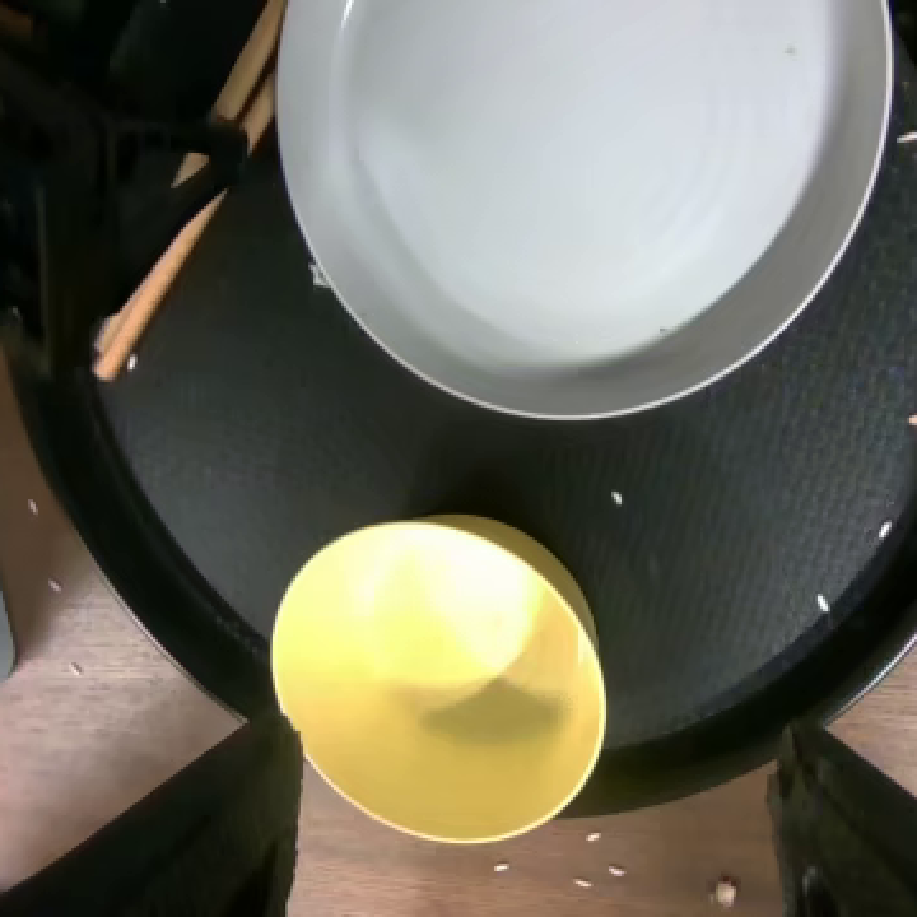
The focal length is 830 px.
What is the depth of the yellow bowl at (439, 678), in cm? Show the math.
Actual span ≈ 11.2 cm
Edges: (285, 711), (593, 653)
Span in the image = √((593 - 285)² + (711 - 653)²) = 313 px
Depth = focal length × actual span / span in the image = 830 × 11.2 / 313 = 29.7 cm
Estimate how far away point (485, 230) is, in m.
0.28
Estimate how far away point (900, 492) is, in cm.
26.8
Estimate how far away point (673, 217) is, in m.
0.26
